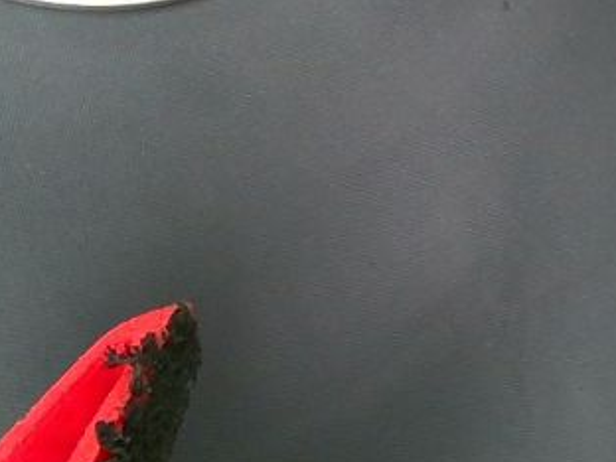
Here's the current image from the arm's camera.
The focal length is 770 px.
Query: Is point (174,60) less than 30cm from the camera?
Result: Yes
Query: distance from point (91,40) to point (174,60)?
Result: 1.8cm
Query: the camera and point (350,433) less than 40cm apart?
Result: Yes
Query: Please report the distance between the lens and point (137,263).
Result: 18.1cm
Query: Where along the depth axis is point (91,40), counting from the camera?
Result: 17.2cm
